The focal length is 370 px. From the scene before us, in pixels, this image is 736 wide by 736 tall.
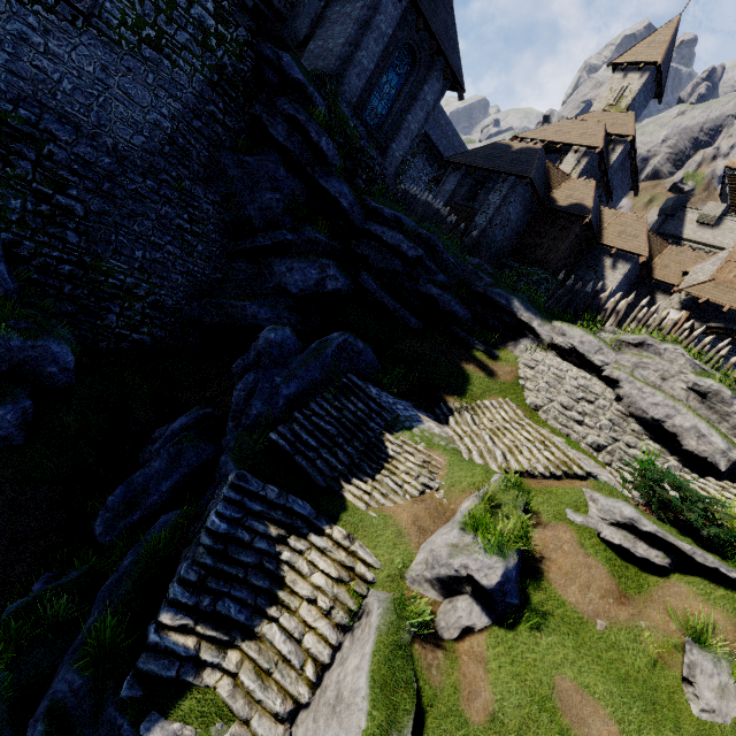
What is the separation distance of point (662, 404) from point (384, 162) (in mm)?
16340

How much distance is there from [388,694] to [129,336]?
48.4ft

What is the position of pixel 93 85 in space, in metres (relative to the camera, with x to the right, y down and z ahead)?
(-8.61, -8.86, 11.55)

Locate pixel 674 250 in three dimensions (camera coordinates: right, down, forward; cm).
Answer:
(2098, -807, 2519)

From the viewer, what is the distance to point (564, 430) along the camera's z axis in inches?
606

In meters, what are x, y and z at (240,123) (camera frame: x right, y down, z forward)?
(-4.94, -9.51, 14.32)

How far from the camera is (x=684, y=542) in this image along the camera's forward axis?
8.02m

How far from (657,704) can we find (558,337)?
12781 millimetres

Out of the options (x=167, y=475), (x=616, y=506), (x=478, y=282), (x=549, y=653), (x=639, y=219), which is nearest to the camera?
(x=549, y=653)

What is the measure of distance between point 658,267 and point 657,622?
80.7 ft

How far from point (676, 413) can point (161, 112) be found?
21180mm

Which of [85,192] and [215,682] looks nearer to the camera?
[215,682]

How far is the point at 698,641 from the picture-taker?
7113 mm

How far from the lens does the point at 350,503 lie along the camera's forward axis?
31.8 ft

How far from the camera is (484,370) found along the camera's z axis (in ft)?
55.9

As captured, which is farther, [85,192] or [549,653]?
[85,192]

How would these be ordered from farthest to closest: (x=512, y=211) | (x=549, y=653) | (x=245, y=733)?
1. (x=512, y=211)
2. (x=549, y=653)
3. (x=245, y=733)

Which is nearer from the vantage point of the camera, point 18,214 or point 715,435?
point 18,214

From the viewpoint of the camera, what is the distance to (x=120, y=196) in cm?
1300

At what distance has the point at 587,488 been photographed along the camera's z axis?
10.3 m

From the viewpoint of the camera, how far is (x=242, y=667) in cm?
662

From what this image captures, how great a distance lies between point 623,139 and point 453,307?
22953mm

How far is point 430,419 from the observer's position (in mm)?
14125
